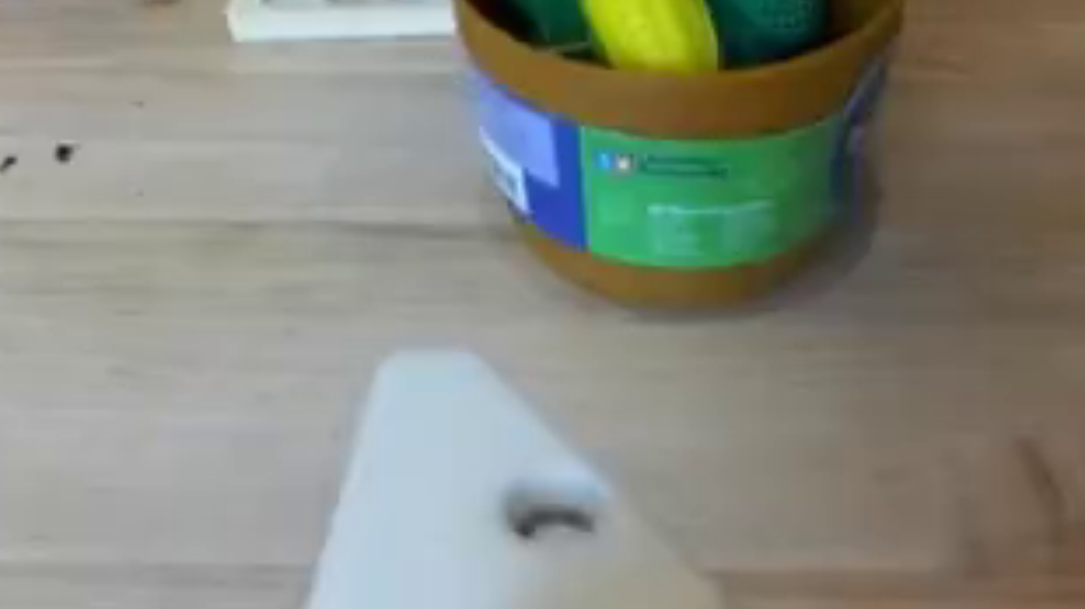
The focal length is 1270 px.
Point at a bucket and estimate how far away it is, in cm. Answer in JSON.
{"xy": [673, 176], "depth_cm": 35.8}
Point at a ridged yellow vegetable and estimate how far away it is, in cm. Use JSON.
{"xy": [649, 22], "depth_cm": 36.5}
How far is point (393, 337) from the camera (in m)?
0.397
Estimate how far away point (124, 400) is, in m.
0.375
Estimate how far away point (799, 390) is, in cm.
38.2
